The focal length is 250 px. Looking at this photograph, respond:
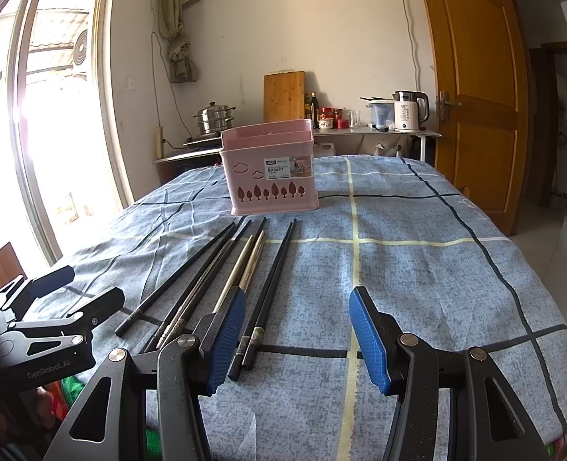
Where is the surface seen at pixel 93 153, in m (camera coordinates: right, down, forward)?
(-1.326, -0.525, 1.263)

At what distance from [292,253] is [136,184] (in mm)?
1545

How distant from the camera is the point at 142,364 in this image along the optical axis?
65mm

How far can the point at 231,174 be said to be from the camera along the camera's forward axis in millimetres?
380

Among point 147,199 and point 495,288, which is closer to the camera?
point 495,288

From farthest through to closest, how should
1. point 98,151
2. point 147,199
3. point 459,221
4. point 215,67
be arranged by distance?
1. point 215,67
2. point 98,151
3. point 147,199
4. point 459,221

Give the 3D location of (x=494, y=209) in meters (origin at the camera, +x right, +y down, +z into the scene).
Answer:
(1.498, -0.150, 1.268)

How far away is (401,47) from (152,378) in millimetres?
1983

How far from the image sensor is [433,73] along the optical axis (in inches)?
49.40

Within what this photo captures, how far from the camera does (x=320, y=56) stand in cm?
142.3

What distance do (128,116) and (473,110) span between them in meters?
2.174

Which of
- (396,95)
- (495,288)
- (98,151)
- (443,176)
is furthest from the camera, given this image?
(98,151)

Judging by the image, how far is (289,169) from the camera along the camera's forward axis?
367 mm

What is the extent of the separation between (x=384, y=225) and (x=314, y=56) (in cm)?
167.4

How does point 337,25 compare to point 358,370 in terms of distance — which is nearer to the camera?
point 358,370

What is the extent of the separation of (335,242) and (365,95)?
1.619 metres

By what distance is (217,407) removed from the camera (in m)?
0.127

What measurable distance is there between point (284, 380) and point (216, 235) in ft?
0.803

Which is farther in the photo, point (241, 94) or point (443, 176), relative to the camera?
point (241, 94)

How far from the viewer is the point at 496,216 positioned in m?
1.274

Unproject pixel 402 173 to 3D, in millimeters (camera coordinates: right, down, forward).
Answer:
(277, -134, 518)

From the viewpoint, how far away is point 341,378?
0.455 ft

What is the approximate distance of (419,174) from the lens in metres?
0.502
